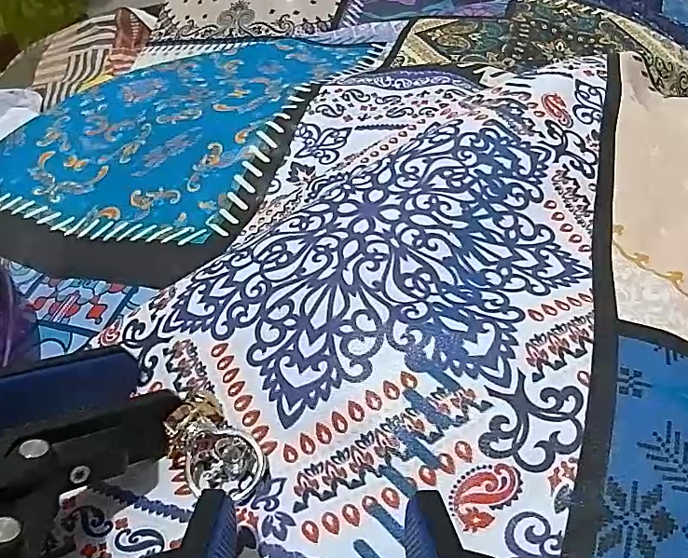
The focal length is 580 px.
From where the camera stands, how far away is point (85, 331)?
22.9 cm

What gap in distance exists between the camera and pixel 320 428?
14.1cm

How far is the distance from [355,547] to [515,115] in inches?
6.61

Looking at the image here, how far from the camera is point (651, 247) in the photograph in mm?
183

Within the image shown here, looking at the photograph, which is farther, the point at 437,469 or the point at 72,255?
the point at 72,255

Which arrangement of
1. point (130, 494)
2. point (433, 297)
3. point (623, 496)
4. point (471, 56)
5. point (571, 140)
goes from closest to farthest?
point (623, 496), point (130, 494), point (433, 297), point (571, 140), point (471, 56)

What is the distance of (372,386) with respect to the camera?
14.5 centimetres

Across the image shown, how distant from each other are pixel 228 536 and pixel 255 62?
1.231 feet

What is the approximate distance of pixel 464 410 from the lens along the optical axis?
137mm

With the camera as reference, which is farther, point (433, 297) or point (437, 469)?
point (433, 297)

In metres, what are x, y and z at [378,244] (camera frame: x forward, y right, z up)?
(0.173, 0.010, 0.010)

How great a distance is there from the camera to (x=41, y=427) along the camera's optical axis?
121mm

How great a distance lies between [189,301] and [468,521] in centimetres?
10.8

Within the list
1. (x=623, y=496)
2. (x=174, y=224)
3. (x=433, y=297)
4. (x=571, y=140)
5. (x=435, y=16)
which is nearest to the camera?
(x=623, y=496)

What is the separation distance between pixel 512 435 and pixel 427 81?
0.222m

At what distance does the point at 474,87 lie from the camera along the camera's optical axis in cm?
29.4

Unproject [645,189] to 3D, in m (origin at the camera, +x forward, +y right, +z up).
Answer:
(0.203, 0.118, 0.039)

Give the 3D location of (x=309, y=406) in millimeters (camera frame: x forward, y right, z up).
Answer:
(145, -9, -33)

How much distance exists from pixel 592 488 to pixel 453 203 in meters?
0.100

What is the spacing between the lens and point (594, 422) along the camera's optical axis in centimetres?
12.8

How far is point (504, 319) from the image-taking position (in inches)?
5.98

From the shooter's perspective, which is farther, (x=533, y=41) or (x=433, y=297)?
(x=533, y=41)

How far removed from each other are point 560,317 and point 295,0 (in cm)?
50.3
